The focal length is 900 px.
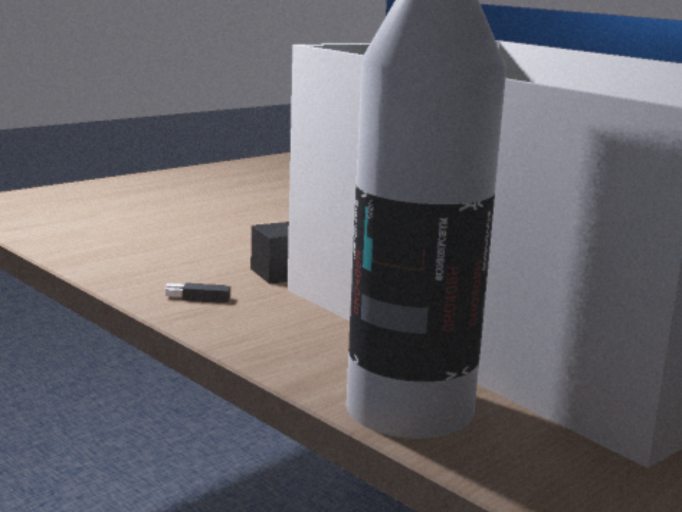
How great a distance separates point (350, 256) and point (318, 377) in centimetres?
12.9

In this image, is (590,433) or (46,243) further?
(46,243)

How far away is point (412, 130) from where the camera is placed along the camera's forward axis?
518 mm

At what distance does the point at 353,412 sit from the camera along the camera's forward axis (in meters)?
0.599

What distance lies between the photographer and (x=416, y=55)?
0.509 metres

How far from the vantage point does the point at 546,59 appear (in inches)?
34.25

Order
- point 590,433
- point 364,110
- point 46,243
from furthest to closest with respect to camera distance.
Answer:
point 46,243, point 590,433, point 364,110

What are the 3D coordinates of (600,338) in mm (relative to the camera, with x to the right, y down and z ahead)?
(163, 52, 563)

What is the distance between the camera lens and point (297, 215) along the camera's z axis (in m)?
0.798

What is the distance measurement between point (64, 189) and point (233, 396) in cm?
58.0

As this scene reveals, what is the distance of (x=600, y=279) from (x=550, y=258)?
4.0cm

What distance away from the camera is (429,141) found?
51.8 centimetres

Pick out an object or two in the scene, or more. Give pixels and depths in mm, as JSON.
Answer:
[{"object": "plug", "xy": [199, 292], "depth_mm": 791}, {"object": "bottle", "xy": [425, 199], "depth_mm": 529}]

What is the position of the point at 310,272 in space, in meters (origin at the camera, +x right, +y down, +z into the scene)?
(-0.027, 0.015, 0.797)

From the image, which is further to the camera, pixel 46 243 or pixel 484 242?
pixel 46 243

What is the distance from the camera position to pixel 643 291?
0.532m

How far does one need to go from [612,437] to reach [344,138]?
1.031ft

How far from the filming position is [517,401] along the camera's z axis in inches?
24.72
